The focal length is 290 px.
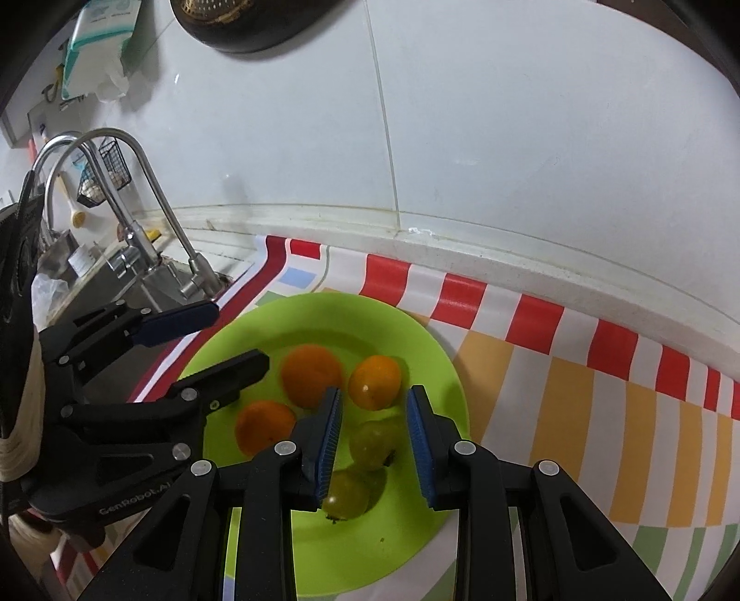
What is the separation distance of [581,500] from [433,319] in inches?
7.22

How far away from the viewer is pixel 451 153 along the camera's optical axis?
168 millimetres

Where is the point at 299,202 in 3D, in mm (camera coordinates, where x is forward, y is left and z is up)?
(273, 79, 120)

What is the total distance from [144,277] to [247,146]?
0.374m

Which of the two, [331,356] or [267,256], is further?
[267,256]

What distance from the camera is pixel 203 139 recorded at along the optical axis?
0.256 m

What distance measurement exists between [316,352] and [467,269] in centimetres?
13.2

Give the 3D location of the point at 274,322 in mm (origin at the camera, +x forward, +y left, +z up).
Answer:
(224, 82, -4)

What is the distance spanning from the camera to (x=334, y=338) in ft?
0.693

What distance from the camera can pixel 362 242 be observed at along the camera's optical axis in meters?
0.251

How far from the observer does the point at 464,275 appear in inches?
8.67

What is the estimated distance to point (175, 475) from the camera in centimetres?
6.5

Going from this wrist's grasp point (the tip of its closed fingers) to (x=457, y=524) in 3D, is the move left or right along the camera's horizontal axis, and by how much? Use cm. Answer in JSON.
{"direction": "right", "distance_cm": 4.4}

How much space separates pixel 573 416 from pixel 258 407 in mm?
199

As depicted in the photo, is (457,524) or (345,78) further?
(345,78)

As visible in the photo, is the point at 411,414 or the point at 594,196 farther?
the point at 594,196

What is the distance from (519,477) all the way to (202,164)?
437 millimetres

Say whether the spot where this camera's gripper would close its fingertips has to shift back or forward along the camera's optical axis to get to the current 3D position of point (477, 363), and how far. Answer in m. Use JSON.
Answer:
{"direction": "forward", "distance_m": 0.061}

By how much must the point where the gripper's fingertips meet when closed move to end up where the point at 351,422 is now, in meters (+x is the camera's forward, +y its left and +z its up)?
(0.040, 0.015, -0.028)

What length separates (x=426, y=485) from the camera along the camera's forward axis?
0.222 feet

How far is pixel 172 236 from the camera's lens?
464 mm

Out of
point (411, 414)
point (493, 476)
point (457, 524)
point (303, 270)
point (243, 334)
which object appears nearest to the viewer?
point (493, 476)

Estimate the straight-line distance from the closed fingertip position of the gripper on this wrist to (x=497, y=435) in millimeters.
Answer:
86

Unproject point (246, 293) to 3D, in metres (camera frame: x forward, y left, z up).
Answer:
(0.285, 0.138, 0.027)

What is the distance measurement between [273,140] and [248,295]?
16.2 cm

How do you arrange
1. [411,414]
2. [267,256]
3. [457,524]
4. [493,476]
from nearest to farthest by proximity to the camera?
[493,476] < [411,414] < [457,524] < [267,256]

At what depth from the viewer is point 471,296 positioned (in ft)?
0.710
